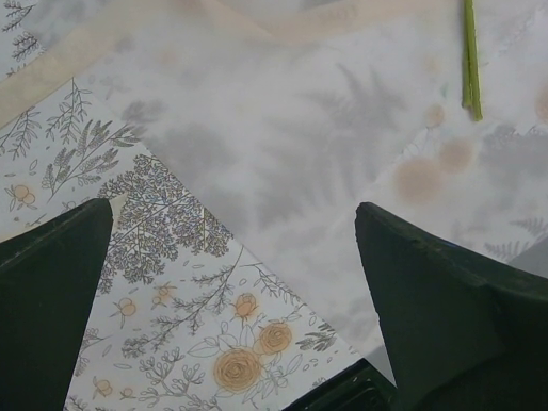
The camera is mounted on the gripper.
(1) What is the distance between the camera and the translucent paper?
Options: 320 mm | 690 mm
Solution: 320 mm
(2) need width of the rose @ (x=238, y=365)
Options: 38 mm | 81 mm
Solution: 38 mm
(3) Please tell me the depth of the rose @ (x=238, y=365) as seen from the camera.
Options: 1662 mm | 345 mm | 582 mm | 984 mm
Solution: 345 mm
